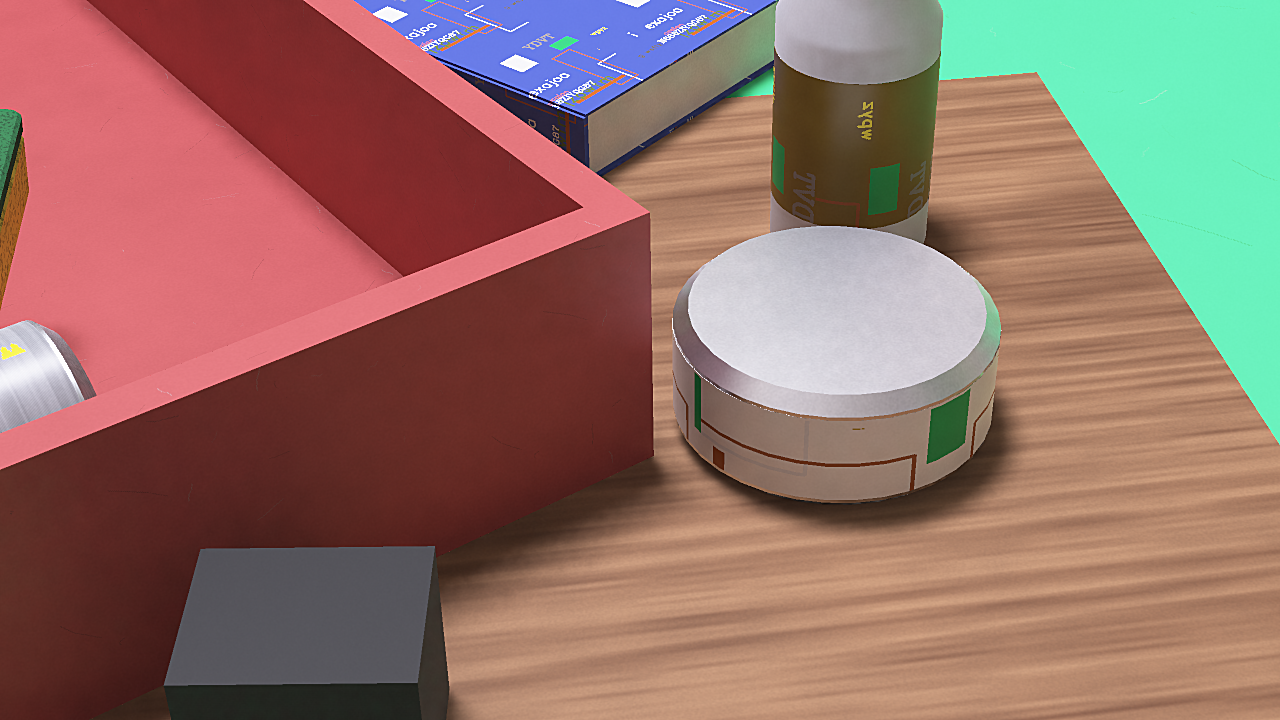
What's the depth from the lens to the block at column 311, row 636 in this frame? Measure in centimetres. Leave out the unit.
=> 40.6
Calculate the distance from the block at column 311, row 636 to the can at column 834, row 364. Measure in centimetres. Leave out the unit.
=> 15.5
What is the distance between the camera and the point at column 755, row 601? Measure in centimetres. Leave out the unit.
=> 47.6
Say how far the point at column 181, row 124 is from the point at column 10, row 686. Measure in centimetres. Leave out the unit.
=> 27.7
